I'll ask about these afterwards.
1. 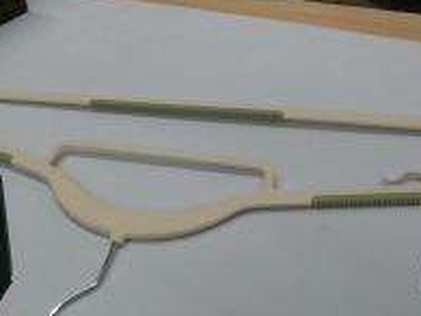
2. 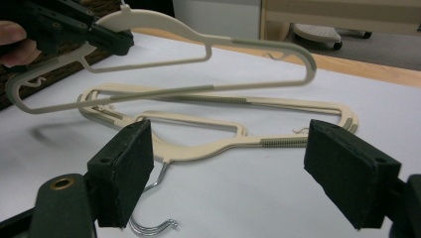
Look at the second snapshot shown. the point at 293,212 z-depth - 19.6 centimetres
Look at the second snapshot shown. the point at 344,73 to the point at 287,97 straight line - 11.6 centimetres
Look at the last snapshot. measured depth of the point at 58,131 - 31.4 centimetres
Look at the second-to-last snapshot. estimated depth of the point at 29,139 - 34.1 centimetres
